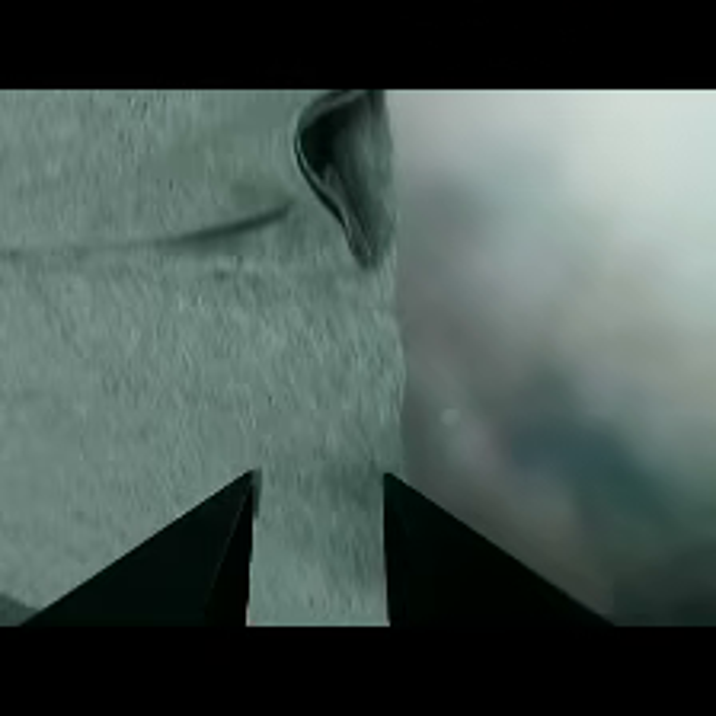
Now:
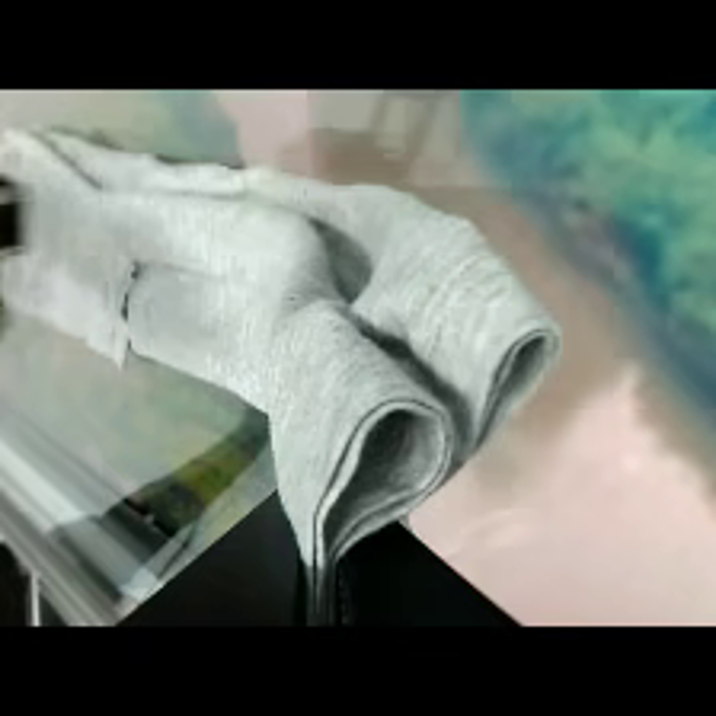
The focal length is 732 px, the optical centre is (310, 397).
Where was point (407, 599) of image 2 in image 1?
on the gripper
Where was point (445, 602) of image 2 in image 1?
on the gripper
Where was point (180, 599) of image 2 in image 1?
on the gripper
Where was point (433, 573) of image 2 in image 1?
on the gripper
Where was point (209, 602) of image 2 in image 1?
on the gripper
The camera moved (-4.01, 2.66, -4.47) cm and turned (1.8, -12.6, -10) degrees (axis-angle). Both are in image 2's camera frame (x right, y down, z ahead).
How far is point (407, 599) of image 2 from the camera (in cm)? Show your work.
Match in image 1: it moves with the camera, so can't triangulate
Depth: about 10.7 cm
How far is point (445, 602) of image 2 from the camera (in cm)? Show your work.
Match in image 1: it moves with the camera, so can't triangulate
Depth: about 10.6 cm
